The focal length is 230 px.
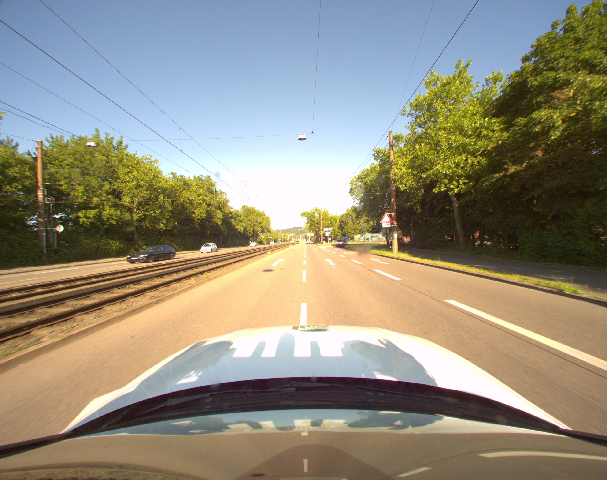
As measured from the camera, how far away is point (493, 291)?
640 centimetres

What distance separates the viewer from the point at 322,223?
72315mm

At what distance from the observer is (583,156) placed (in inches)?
364

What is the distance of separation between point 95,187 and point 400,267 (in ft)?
120

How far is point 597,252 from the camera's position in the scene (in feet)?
29.5

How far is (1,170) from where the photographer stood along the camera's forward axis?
19314 millimetres

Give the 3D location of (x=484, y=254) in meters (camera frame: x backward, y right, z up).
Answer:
(-15.92, 12.42, -1.07)

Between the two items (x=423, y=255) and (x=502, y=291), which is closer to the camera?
(x=502, y=291)

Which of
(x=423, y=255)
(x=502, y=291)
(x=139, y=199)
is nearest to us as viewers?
(x=502, y=291)

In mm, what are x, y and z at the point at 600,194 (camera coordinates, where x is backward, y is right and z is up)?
(-9481, 12201, 1824)

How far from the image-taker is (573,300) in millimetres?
5339

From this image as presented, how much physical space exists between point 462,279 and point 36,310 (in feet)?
40.2

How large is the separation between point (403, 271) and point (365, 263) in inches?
160

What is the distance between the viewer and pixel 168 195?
37.4 metres

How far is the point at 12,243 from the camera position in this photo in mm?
19520

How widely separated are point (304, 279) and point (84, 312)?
6023 millimetres

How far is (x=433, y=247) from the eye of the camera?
24.8m

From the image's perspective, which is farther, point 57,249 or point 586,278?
point 57,249

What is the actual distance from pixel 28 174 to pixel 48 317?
89.8 ft

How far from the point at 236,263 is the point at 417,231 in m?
22.1

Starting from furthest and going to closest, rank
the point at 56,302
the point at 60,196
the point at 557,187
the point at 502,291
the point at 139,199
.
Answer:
the point at 139,199, the point at 60,196, the point at 557,187, the point at 502,291, the point at 56,302

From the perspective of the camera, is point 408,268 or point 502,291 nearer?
point 502,291

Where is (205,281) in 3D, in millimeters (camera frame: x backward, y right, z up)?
(-8142, -3672, -1520)
